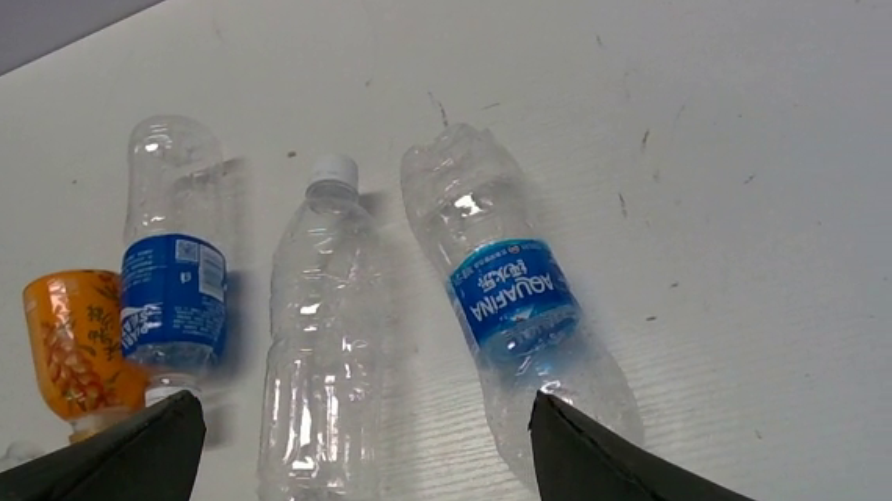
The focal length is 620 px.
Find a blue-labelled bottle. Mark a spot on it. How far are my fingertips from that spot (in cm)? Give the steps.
Where the fingertips would meet: pixel (365, 409), depth ≈ 14.9 cm
Blue-labelled bottle: pixel (174, 324), depth ≈ 35.3 cm
Ahead = object depth − fingertip depth = 35.3 − 14.9 = 20.4 cm
Right of the fingertips ≈ -11.9 cm
Down from the fingertips ≈ -2.6 cm
Straight-line distance = √(ahead² + right² + down²) = √(20.4² + (-11.9)² + (-2.6)²) = 23.8 cm
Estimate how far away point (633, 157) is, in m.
0.348
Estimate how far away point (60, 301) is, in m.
0.373
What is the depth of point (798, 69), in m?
0.331
